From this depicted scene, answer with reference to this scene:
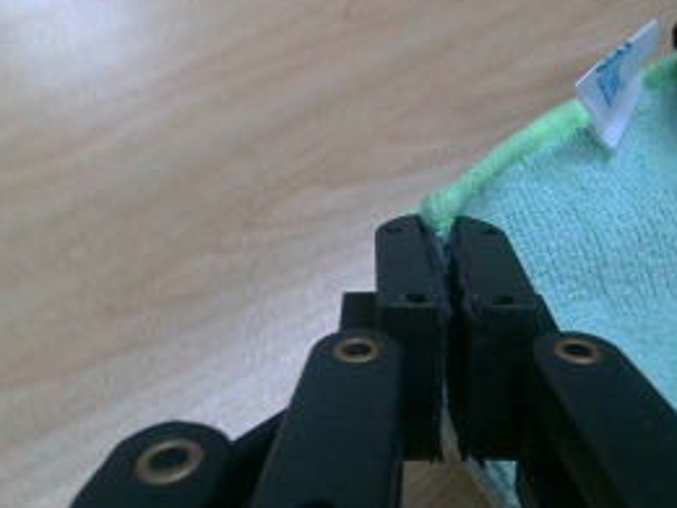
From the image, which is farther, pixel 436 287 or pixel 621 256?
pixel 621 256

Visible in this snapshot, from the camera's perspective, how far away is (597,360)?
6.7 centimetres

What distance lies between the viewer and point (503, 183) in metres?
0.107

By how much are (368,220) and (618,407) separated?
10.5 cm

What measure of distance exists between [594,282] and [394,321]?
5.0 centimetres

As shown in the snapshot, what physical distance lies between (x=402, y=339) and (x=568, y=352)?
0.076 feet

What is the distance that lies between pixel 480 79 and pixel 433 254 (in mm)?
115

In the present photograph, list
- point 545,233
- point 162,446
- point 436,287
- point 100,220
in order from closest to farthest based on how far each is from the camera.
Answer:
point 162,446, point 436,287, point 545,233, point 100,220

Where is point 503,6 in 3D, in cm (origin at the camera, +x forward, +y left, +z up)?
(21.2, -6.3, 9.4)

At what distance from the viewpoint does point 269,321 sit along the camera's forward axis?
0.140 metres

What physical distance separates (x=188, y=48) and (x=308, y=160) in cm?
5.6

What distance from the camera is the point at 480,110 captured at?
0.600ft

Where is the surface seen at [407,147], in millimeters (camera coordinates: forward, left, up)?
(172, -21, 32)

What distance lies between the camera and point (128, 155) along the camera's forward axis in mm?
161

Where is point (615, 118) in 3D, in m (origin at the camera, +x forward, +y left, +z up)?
(0.112, -0.058, 0.028)

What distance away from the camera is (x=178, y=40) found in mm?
185

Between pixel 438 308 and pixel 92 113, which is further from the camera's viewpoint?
pixel 92 113

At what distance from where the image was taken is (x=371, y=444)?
0.058 metres

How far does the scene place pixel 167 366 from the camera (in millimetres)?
133

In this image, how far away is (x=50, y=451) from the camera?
122 mm

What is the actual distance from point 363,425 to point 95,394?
0.088 meters

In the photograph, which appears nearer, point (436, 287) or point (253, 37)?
point (436, 287)

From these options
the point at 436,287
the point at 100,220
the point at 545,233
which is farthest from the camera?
the point at 100,220
